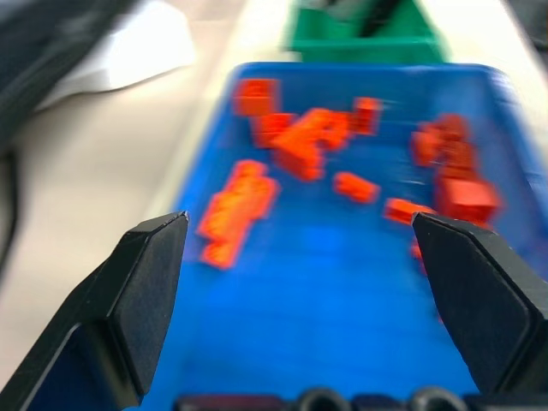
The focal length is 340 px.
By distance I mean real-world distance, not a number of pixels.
Based on this photo, what's the distance between the spot at pixel x=273, y=134 and the spot at pixel x=331, y=151?
Answer: 5.6 cm
Say how far the spot at pixel x=437, y=218 is from the spot at pixel x=94, y=281.
Answer: 8.4 cm
Along the viewing direction, how far away is the spot at pixel x=437, y=218?
Answer: 9.2 cm
What is the distance between the spot at pixel x=14, y=229 and the spot at pixel x=174, y=70, measured point to point?
Answer: 28.3 cm
